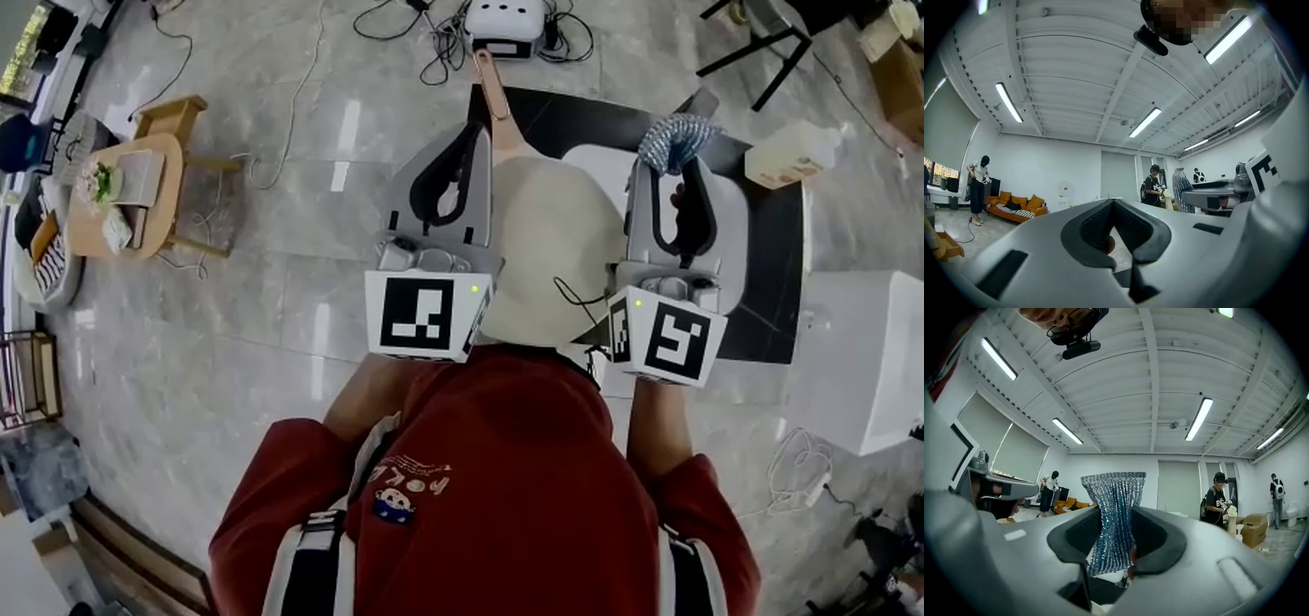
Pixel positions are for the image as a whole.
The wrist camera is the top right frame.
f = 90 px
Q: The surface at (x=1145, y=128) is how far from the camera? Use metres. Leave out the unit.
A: 2.761
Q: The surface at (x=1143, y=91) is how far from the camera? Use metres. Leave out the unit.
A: 1.536
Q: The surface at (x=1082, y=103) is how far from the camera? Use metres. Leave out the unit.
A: 1.782
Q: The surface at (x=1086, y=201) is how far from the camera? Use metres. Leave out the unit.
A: 2.514
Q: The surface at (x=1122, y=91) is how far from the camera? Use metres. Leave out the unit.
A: 1.566
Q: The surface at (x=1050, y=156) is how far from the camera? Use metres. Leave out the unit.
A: 2.557
